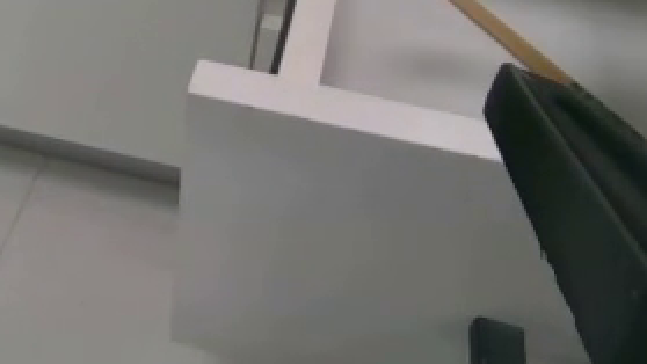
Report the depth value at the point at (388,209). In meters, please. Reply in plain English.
The estimated depth of the point at (388,209) from the camera is 0.308 m.

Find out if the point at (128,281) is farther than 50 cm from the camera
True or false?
true

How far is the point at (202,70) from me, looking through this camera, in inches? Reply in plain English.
From the lens, the point at (202,70) is about 11.0 in away.

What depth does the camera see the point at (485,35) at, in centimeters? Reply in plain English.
From where the picture was taken, the point at (485,35) is about 58.1 cm away.

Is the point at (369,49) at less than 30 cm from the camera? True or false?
false

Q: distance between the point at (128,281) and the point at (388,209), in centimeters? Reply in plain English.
The point at (388,209) lies at a distance from the point at (128,281) of about 58.1 cm.

